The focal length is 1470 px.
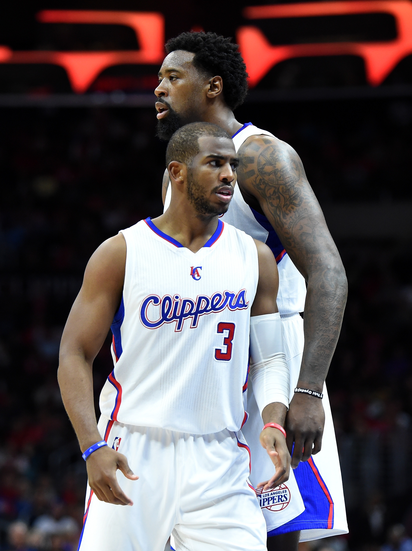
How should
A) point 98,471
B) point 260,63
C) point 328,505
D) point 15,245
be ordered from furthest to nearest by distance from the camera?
point 15,245 > point 260,63 > point 328,505 > point 98,471

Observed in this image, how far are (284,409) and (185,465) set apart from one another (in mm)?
414

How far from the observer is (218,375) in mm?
5145

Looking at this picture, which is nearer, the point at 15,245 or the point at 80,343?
the point at 80,343

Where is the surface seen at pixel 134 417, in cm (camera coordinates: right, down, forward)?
(-25, 49, 508)

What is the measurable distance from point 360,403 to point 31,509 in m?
6.13

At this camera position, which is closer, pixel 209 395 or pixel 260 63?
pixel 209 395

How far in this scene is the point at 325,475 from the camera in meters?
6.09

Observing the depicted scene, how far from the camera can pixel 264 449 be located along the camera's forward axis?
19.1 ft

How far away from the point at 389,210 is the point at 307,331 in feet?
79.0

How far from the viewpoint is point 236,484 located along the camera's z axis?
5.14 meters

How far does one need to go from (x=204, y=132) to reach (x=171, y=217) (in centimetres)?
35

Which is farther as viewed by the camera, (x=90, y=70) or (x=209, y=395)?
(x=90, y=70)

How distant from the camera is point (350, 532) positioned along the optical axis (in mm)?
18750

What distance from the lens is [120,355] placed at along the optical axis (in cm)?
524

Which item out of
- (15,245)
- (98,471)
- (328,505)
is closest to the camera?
(98,471)

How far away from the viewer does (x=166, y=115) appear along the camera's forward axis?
6437 mm

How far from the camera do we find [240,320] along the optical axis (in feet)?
17.2

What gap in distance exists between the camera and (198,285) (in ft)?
17.0

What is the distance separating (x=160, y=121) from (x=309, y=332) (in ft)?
5.14

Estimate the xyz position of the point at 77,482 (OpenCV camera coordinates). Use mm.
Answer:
(-1792, 2894, 20500)

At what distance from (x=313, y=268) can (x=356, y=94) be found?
23100 millimetres

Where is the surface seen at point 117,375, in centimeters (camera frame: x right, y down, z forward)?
(-32, 36, 524)
